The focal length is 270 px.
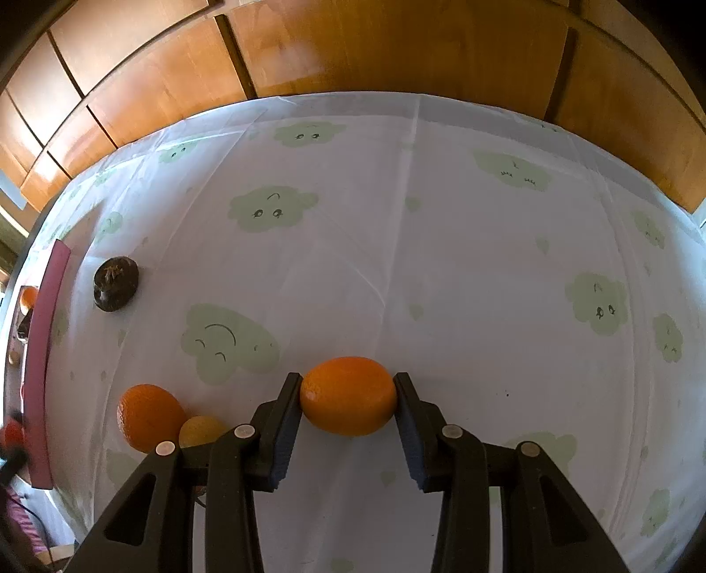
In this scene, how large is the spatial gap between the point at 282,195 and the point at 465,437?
7.02 inches

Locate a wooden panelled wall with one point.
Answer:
(353, 48)

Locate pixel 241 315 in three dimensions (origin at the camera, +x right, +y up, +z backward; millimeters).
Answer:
(-60, -5, -144)

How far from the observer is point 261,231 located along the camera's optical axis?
165 mm

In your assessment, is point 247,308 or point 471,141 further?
point 471,141

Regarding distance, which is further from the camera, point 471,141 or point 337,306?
point 471,141

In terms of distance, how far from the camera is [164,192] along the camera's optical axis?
20.2cm

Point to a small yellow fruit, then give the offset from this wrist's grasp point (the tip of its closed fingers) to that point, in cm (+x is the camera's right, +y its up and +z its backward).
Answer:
(200, 432), offset (-6.8, -2.1, 2.7)

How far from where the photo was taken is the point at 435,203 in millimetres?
159

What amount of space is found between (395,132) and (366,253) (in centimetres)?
12.7

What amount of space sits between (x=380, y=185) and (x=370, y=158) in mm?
32

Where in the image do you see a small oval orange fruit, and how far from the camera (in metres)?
[348, 395], 0.095 metres

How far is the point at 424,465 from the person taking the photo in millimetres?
66

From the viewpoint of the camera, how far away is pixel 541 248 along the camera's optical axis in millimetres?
139

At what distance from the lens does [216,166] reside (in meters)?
0.202

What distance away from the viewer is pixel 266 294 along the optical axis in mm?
147

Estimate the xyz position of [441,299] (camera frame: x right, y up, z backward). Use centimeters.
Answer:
(4.9, 0.4, -13.5)

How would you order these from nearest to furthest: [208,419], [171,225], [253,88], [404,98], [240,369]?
[208,419]
[240,369]
[171,225]
[404,98]
[253,88]

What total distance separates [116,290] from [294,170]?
161mm

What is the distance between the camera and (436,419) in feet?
0.270
